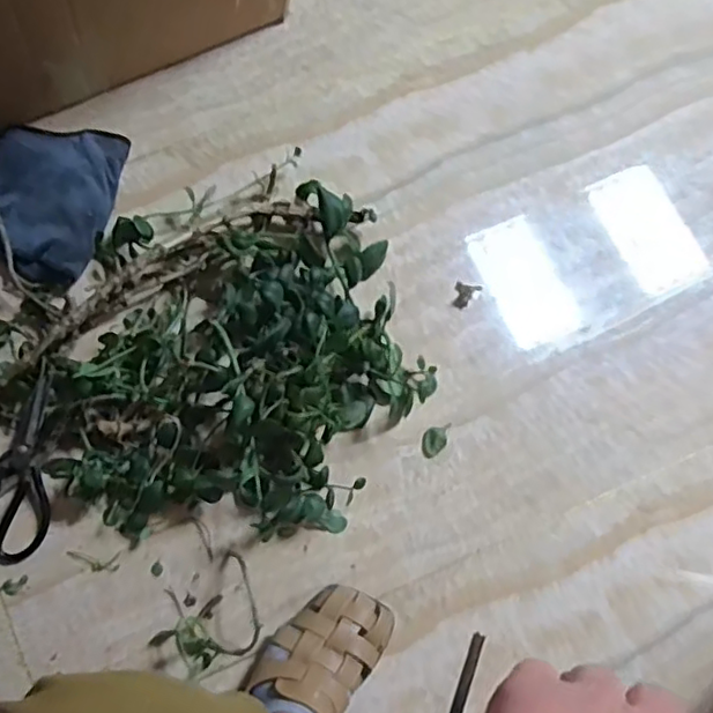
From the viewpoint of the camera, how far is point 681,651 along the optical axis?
2.781 ft

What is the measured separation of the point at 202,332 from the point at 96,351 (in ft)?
0.43

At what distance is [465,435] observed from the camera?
878mm

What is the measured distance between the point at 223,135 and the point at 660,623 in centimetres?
78.3

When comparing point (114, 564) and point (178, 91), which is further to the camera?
point (178, 91)

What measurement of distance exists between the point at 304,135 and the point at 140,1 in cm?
25.1

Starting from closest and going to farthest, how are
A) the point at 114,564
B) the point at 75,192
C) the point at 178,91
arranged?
the point at 114,564
the point at 75,192
the point at 178,91

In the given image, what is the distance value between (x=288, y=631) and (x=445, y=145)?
641 mm

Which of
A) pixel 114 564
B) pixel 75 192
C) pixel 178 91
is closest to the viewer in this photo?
pixel 114 564

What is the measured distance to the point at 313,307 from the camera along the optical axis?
82.7 cm

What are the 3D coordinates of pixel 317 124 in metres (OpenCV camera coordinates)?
(-0.064, -0.296, 0.958)

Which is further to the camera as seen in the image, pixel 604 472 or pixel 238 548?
pixel 604 472

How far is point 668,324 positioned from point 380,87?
46.7 cm

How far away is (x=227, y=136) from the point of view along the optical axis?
0.94 meters

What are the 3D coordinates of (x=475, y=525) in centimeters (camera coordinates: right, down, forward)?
(12.7, 19.9, 84.9)

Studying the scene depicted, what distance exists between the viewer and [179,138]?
3.046ft

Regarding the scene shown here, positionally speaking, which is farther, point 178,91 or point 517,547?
point 178,91

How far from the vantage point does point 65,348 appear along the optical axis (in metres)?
0.78

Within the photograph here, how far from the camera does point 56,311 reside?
81.9 centimetres

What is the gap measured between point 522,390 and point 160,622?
50.8cm

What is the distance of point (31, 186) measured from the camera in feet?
2.73

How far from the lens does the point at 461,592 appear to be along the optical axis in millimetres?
817

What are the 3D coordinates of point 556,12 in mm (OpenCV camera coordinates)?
(245, -450, 1071)
